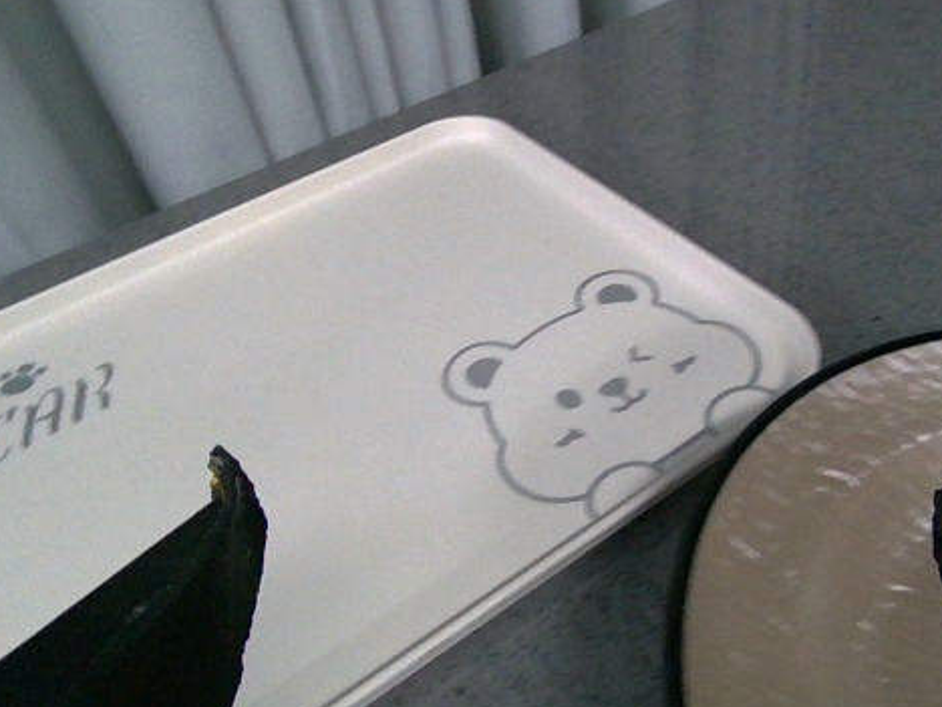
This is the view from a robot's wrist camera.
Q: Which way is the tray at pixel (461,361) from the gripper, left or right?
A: Left
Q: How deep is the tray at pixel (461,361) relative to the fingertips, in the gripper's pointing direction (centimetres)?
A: 21.2 cm
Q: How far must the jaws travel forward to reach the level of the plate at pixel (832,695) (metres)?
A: 0.050 m
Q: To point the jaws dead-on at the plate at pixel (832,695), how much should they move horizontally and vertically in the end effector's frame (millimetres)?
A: Right 68 mm and down 105 mm
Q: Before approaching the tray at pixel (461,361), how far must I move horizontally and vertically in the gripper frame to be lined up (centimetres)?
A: Left 3.3 cm and down 10.6 cm
